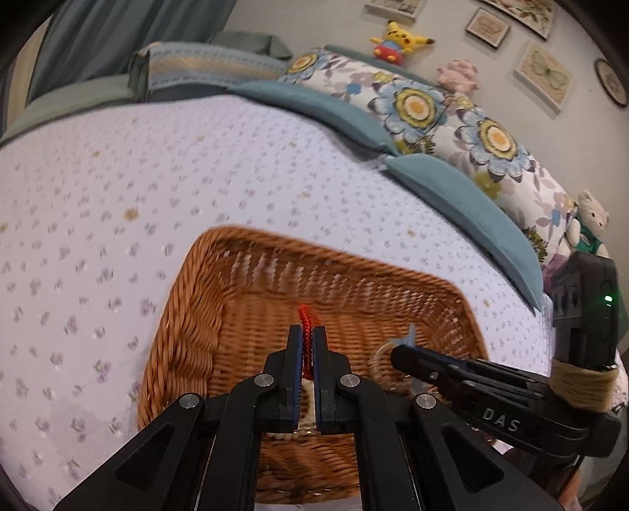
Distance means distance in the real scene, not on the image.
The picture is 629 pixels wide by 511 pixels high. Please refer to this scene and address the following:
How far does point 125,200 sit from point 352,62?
101.1cm

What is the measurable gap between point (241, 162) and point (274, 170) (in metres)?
0.07

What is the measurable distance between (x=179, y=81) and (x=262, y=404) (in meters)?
0.97

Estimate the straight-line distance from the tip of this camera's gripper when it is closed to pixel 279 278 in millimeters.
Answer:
91

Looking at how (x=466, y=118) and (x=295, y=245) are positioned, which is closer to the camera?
(x=295, y=245)

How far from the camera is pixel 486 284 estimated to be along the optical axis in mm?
445

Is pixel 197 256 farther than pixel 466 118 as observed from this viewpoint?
No

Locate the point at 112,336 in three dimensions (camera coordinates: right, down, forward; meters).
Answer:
(-0.159, 0.054, 0.142)

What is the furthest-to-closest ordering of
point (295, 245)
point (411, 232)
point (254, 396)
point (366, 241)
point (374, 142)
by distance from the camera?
point (374, 142), point (411, 232), point (366, 241), point (295, 245), point (254, 396)

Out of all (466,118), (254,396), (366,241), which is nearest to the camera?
(254,396)

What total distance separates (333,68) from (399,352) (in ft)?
3.48

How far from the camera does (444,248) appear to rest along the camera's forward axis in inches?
18.31

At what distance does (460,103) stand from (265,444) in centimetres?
106.4

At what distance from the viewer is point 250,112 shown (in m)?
0.62

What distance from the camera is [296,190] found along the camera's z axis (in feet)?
1.34

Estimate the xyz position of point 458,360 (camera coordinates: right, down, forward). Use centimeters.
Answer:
(10.2, 6.2, 13.5)

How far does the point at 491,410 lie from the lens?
67mm

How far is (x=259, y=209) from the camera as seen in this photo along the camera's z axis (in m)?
0.32

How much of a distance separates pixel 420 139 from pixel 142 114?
0.89 meters

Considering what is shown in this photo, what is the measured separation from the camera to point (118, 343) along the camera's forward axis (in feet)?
0.46

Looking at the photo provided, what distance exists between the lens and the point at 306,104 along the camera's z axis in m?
0.62

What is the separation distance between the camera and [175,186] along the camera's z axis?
0.29 meters

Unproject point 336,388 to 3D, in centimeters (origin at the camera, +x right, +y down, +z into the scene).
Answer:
(1.0, 4.3, 8.0)

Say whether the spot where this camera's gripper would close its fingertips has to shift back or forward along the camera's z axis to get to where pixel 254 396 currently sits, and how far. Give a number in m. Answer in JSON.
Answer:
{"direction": "back", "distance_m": 0.059}

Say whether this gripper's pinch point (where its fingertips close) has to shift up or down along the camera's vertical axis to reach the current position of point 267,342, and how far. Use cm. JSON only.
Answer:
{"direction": "down", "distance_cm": 2.5}

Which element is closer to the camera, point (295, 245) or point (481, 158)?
point (295, 245)

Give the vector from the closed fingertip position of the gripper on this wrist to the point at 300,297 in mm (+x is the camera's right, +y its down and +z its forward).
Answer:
(-9, -8, 95)
